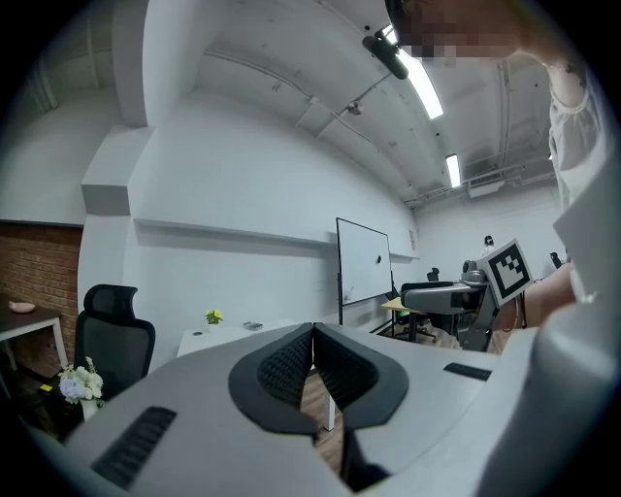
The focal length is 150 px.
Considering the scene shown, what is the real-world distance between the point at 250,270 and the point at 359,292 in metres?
1.126

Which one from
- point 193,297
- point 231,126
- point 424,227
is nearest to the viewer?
point 193,297

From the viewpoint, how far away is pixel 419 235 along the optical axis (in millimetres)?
4250

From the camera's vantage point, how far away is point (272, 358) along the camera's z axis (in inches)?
2.50

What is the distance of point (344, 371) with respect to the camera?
0.225ft

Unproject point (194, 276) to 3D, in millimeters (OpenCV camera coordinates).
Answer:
(-857, 209, 900)

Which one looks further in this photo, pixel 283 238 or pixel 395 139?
pixel 395 139

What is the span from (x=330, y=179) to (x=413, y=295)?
1957 mm

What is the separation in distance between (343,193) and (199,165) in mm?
1705

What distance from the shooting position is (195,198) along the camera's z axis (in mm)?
853

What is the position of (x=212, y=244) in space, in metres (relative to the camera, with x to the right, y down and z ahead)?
(-0.768, -0.029, 1.020)

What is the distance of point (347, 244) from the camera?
5.025 feet

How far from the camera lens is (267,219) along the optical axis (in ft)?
3.888

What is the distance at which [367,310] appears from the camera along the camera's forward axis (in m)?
2.068

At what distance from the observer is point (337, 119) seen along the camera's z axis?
5.196 feet

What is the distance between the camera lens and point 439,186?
3.369 m

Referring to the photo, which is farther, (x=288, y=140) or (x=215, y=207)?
(x=288, y=140)

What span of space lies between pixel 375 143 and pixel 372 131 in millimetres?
299

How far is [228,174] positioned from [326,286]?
4.904 ft

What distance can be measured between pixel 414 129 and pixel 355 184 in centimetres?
159.4

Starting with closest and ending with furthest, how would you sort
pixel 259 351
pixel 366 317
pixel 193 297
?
pixel 259 351 < pixel 193 297 < pixel 366 317

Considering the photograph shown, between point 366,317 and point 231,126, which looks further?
point 366,317

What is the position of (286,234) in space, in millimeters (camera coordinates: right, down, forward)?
(-216, -118, 1273)
